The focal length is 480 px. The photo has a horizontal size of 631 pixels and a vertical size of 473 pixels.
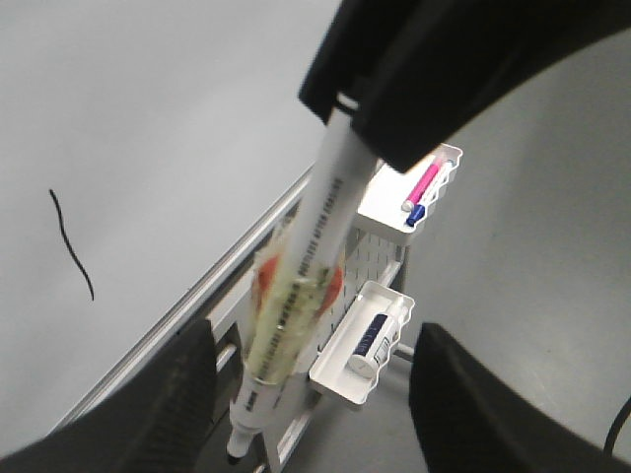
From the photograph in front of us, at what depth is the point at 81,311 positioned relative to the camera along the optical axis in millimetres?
261

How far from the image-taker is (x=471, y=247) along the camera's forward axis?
5.127 ft

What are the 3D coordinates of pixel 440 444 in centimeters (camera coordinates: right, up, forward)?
(2.4, -4.4, 9.4)

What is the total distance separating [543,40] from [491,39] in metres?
0.01

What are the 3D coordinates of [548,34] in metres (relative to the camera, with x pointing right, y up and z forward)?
(0.049, 0.039, 0.104)

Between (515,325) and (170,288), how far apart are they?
1.25 metres

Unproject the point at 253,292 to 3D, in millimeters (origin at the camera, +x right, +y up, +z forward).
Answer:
(-17, -21, 133)

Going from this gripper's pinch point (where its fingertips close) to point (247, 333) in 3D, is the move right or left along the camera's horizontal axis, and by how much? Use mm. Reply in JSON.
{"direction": "left", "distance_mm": 19}

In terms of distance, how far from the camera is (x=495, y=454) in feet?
0.23

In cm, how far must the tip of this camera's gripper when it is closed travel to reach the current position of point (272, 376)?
3.1

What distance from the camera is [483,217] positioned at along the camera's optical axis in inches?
65.23

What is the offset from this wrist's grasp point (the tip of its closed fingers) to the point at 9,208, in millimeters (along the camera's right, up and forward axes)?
(-129, 37, 92)

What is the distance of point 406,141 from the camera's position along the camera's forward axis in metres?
0.10

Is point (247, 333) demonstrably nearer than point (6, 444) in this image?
Yes

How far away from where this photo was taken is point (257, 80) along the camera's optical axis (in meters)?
0.33

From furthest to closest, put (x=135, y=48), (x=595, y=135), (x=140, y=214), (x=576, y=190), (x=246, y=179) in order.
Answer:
(x=595, y=135) > (x=576, y=190) > (x=246, y=179) > (x=140, y=214) > (x=135, y=48)

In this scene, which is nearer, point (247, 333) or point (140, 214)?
point (247, 333)

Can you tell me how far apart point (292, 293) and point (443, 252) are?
58.48 inches

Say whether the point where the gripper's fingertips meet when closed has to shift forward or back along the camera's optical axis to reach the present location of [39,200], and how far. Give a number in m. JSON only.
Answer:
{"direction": "forward", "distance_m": 0.103}

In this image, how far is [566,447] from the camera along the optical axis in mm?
69

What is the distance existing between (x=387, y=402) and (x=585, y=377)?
509mm

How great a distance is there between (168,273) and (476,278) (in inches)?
51.57

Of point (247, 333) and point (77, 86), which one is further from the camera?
point (77, 86)

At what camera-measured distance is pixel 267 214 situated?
0.41 metres

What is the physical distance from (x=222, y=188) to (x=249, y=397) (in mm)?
208

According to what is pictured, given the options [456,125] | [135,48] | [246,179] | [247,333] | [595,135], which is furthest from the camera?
[595,135]

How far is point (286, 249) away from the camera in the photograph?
120 mm
